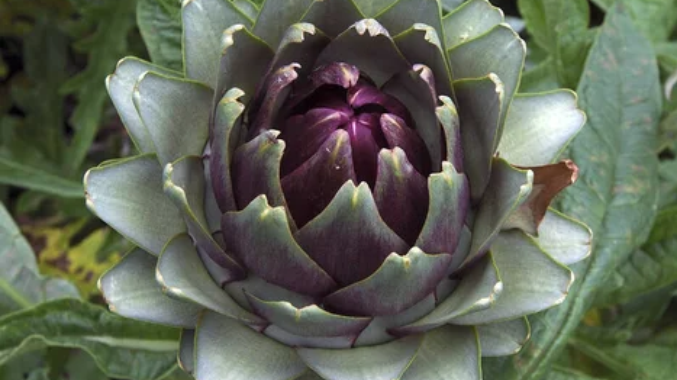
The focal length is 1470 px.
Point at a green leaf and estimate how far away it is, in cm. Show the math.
Pixel: (615, 148)
Edges: (592, 293), (624, 9)
Apparent size = √((624 - 592)² + (293 - 9)²) = 286 px
Physical size ≈ 8.9 cm
Distance from the camera = focal length · physical size / apparent size = 1470 · 8.9 / 286 = 45.7 cm
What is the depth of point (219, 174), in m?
0.360
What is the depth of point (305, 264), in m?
0.354
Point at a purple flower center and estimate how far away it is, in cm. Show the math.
Pixel: (335, 134)
Edges: (258, 112), (431, 160)
Apparent size = √((431 - 258)² + (160 - 112)²) = 180 px
Physical size ≈ 4.5 cm
Distance from the camera = focal length · physical size / apparent size = 1470 · 4.5 / 180 = 36.8 cm
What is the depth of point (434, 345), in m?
0.373
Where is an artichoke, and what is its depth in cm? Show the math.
Pixel: (341, 196)
Edges: (84, 183), (584, 226)
Apparent size = √((584 - 84)² + (226 - 183)²) = 502 px
Physical size ≈ 12.6 cm
Distance from the camera = focal length · physical size / apparent size = 1470 · 12.6 / 502 = 36.9 cm
